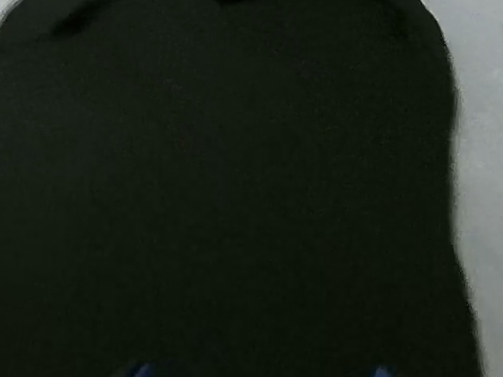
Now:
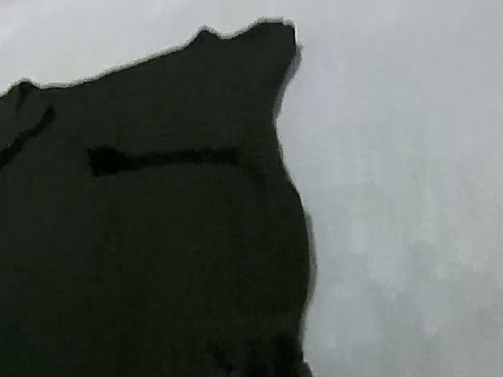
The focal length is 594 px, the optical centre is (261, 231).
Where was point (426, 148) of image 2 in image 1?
out of view
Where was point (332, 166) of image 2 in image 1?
[463, 4]
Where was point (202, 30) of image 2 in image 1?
out of view
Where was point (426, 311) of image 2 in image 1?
out of view
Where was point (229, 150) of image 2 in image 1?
out of view
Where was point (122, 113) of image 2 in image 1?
out of view
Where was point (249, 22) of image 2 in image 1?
out of view
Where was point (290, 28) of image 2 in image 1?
out of view
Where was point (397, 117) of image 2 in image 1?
out of view
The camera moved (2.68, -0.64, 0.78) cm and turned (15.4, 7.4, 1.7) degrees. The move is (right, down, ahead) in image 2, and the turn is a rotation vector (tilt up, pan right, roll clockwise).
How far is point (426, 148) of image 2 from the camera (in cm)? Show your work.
Match in image 1: out of view, so can't triangulate
Estimated depth ≈ 28.6 cm
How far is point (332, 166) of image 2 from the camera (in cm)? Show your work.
Match in image 1: (463, 4)
Lens distortion: too large to triangulate
Estimated depth ≈ 29.4 cm
